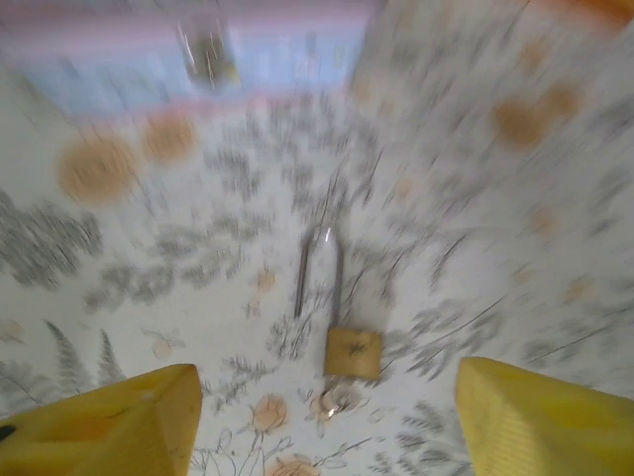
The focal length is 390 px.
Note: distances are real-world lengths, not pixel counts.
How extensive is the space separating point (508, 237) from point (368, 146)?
104 millimetres

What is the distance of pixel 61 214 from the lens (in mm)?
206

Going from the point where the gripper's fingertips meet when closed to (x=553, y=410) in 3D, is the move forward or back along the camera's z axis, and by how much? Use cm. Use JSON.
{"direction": "back", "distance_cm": 2.3}

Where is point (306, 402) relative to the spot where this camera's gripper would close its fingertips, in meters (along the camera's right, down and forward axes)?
(-0.009, 0.053, 0.112)

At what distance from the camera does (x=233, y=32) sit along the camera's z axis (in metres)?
0.17

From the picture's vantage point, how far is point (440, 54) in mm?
257

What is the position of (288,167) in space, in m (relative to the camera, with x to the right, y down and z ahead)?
(-0.019, -0.042, 0.228)

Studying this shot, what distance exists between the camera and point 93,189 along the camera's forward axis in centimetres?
21.1

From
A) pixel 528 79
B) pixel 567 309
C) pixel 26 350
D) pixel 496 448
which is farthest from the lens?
pixel 528 79

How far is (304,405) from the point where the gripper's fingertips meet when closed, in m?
0.12

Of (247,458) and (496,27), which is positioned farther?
(496,27)

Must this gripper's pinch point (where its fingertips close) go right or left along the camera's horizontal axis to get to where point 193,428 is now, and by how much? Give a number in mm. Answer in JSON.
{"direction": "left", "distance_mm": 32}

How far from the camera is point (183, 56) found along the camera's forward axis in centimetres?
16.9

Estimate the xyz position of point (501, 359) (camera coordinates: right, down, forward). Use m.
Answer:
(0.106, 0.071, 0.225)

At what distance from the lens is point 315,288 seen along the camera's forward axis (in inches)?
8.56

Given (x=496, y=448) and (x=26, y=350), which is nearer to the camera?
(x=496, y=448)

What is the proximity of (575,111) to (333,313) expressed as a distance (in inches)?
8.59

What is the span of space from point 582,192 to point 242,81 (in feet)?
0.75

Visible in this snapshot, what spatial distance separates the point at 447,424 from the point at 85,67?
250 mm

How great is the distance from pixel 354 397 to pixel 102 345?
13.5 cm

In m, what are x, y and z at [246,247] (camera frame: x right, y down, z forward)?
(-0.042, 0.005, 0.216)

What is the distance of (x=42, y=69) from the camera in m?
0.16

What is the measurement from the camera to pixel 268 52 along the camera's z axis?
0.18 meters

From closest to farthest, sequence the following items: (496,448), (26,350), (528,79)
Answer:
(496,448) < (26,350) < (528,79)

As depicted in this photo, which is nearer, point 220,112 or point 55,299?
point 55,299

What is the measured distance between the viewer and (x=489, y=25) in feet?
0.88

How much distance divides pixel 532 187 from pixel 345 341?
0.16 metres
